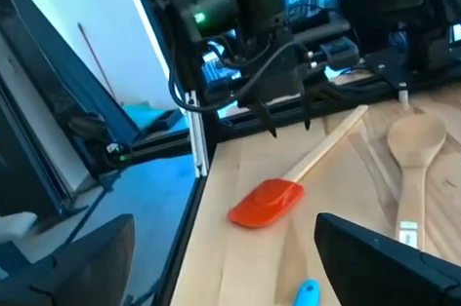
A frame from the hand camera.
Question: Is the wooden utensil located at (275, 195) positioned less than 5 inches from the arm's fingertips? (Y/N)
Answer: N

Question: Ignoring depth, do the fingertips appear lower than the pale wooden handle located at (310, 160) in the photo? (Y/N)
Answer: Y.

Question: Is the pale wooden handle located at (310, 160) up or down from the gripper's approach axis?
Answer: It's down.

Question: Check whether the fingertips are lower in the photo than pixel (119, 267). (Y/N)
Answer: N.

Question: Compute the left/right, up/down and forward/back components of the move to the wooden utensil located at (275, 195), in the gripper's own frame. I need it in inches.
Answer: It's 3.1 inches right, 4.1 inches down and 9.7 inches forward in the gripper's frame.

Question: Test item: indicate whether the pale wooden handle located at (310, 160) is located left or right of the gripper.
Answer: Right, that's it.

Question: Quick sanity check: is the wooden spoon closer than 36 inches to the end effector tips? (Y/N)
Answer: Y

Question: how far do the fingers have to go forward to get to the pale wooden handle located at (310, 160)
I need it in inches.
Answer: It's 12.1 inches.

